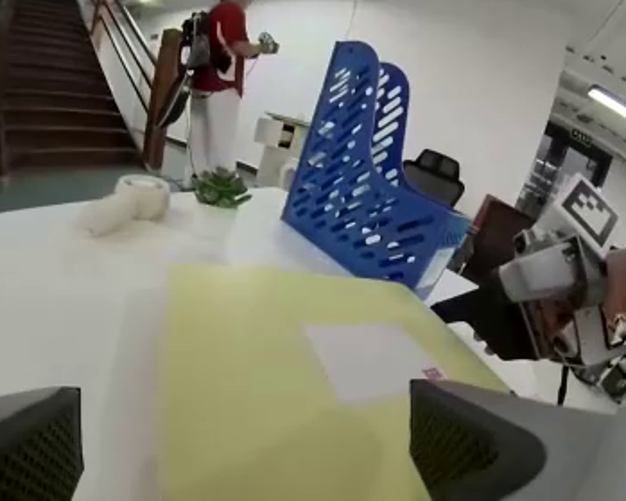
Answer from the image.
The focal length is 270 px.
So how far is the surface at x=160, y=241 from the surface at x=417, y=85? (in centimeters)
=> roughly 272.9 centimeters
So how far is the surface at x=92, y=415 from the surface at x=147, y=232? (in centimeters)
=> roughly 22.5 centimeters
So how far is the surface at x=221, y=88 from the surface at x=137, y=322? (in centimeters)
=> roughly 188.7 centimeters
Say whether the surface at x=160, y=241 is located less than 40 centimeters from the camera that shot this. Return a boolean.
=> true
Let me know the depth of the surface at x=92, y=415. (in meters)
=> roughly 0.097 meters
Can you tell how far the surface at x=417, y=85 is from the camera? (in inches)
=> roughly 88.8 inches
